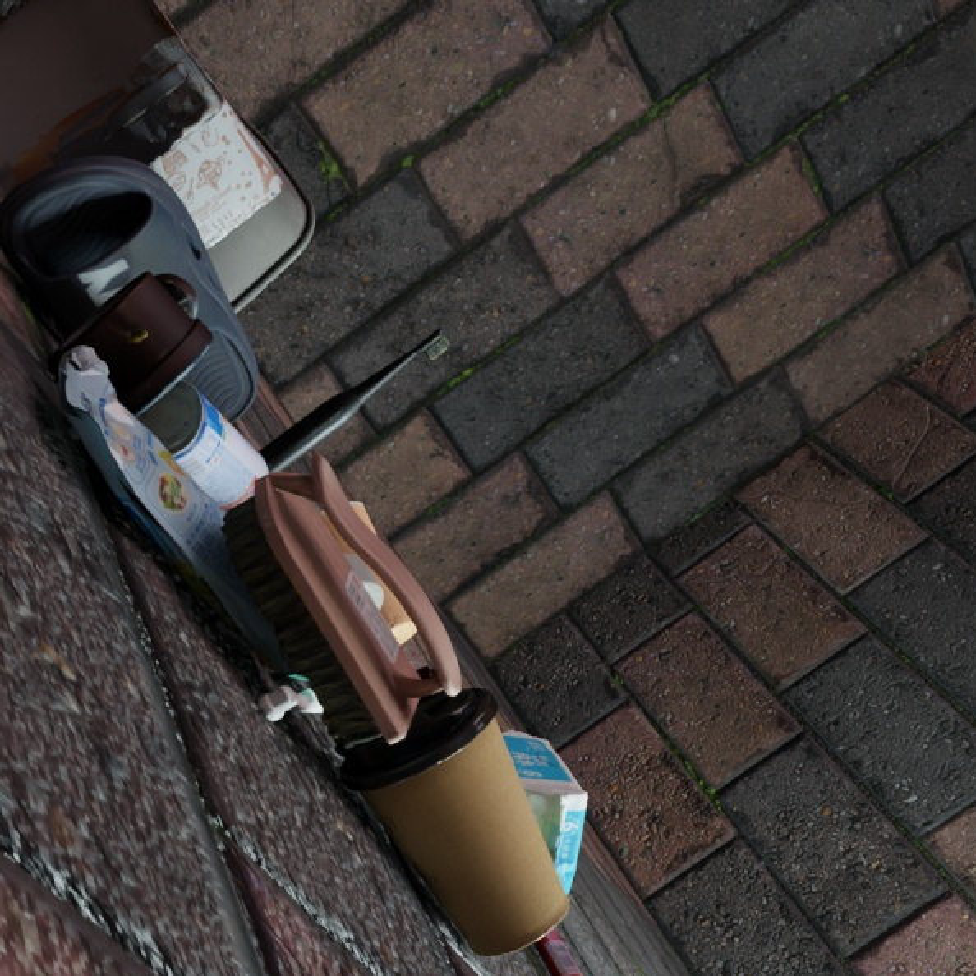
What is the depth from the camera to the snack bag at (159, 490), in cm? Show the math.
Edges: (59, 367), (279, 643)
Physical size parallel to the image plane ~ 18.1 cm
Size in pixels = sqrt((279 - 59)**2 + (643 - 367)**2) = 353 px
Focal length ~ 1510 px
Depth = focal length * physical size / size in pixels = 1510 * 18.1 / 353 = 77.4 cm
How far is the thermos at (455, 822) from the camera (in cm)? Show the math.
Edges: (419, 706), (511, 952)
Physical size parallel to the image plane ~ 14.2 cm
Size in pixels = sqrt((511 - 419)**2 + (952 - 706)**2) = 263 px
Depth = focal length * physical size / size in pixels = 1510 * 14.2 / 263 = 81.5 cm
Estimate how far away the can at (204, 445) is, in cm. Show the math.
Edges: (157, 399), (251, 495)
Physical size parallel to the image plane ~ 8.6 cm
Size in pixels = sqrt((251 - 157)**2 + (495 - 399)**2) = 134 px
Depth = focal length * physical size / size in pixels = 1510 * 8.6 / 134 = 96.9 cm
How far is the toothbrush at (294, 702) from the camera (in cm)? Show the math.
Edges: (259, 705), (317, 696)
Physical size parallel to the image plane ~ 3.2 cm
Size in pixels = sqrt((317 - 259)**2 + (705 - 696)**2) = 59 px
Depth = focal length * physical size / size in pixels = 1510 * 3.2 / 59 = 81.9 cm
